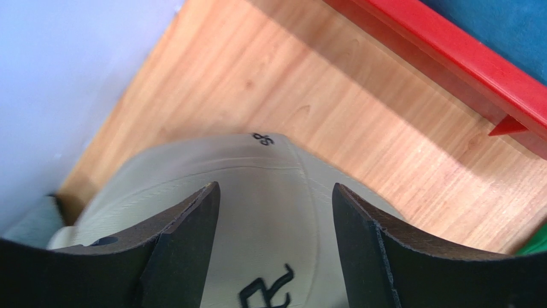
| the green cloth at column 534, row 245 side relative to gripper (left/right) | Right |
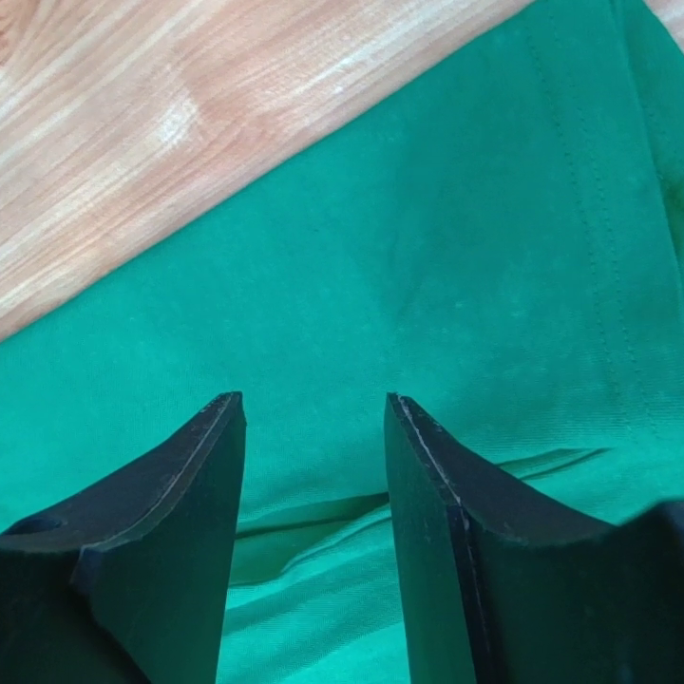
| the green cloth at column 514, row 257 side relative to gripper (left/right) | Right |
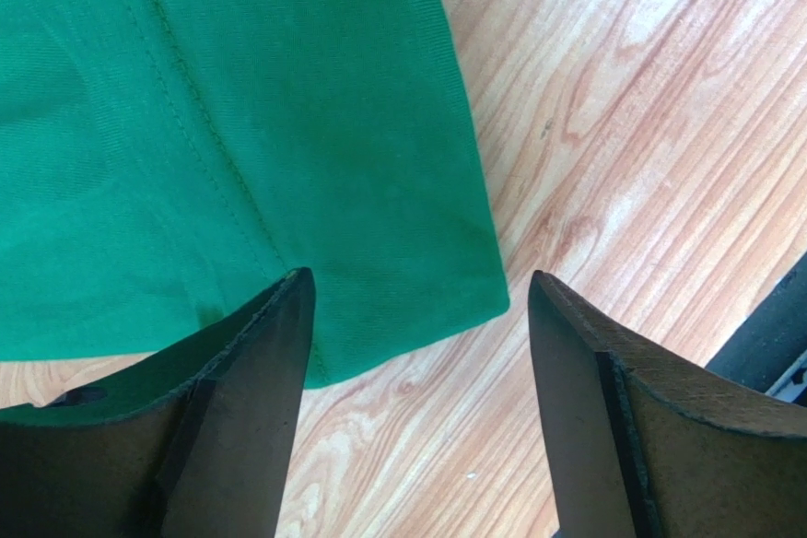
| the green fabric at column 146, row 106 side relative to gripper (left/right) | Left |
